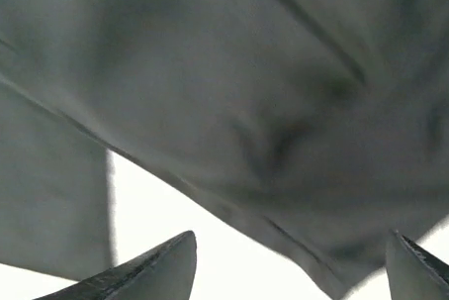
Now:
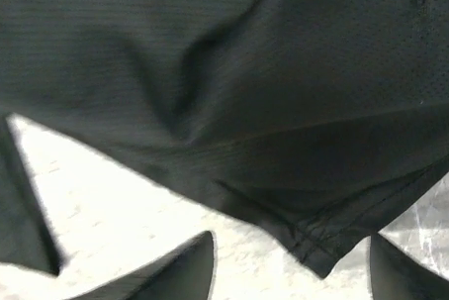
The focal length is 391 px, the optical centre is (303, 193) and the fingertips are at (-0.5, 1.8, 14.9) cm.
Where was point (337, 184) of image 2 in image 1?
[359, 231]
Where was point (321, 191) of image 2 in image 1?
[346, 235]
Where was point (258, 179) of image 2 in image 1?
[303, 221]
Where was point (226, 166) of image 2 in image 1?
[286, 213]
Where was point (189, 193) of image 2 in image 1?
[247, 231]
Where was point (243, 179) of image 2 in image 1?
[293, 222]
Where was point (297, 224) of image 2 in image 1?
[323, 258]
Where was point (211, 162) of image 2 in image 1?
[276, 209]
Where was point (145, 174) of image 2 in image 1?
[216, 216]
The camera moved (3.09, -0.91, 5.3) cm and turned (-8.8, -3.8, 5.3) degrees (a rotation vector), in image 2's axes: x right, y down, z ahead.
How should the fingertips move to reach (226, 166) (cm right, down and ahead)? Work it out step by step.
In image 1: (286, 213)
Lens distortion: small
With the camera's turn undone = (286, 213) rotated by (8.8, 3.8, -5.3) degrees = (311, 153)
Disparity in x = 311 - 226 = 85 px
Pixels from centre = 311 - 303 = 8 px
Depth = (focal length · move right - pixels from centre · move ahead) / disparity = (391 · 3.09 - 8 · 5.3) / 85 = (1208.19 - 42.4) / 85 = 1165.79 / 85 = 13.7 cm
Right of the camera = (x - centre x) · depth / focal length = (226 - 303) · 13.7 / 391 = -2.7 cm
Down from the camera = (y - centre y) · depth / focal length = (166 - 193) · 13.7 / 391 = -0.9 cm
From the fingertips = (right, down, depth) - fingertips = (-2.7, -0.9, 13.7) - (-0.5, 1.8, 14.9) = (-2.2, -2.7, -1.2) cm
If I closed now, would that point be between the fingertips? no
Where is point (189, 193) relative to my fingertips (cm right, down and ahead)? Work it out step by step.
In image 1: (247, 231)
Lens distortion: small
With the camera's turn undone = (247, 231) rotated by (8.8, 3.8, -5.3) degrees = (274, 175)
Disparity in x = 274 - 189 = 85 px
Pixels from centre = 274 - 303 = -29 px
Depth = (focal length · move right - pixels from centre · move ahead) / disparity = (391 · 3.09 - (-29) · 5.3) / 85 = (1208.19 - (-153.7)) / 85 = 1361.89 / 85 = 16.0 cm
Right of the camera = (x - centre x) · depth / focal length = (189 - 303) · 16.0 / 391 = -4.7 cm
Down from the camera = (y - centre y) · depth / focal length = (193 - 193) · 16.0 / 391 = 0.0 cm
From the fingertips = (right, down, depth) - fingertips = (-4.7, 0.0, 16.0) - (-0.5, 1.8, 14.9) = (-4.2, -1.8, 1.1) cm
If I closed now, would that point be between the fingertips? no
